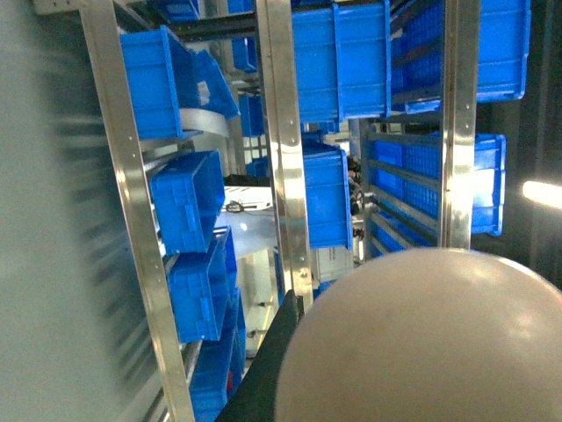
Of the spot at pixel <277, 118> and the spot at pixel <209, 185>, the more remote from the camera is the spot at pixel <209, 185>.
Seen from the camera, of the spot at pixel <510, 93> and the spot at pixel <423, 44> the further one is the spot at pixel <423, 44>.
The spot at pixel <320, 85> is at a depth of 44.9 inches.
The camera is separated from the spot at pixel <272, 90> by 43.6 inches.
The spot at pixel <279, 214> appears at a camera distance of 47.9 inches.
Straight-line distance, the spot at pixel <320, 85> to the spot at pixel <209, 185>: 33.0 inches.
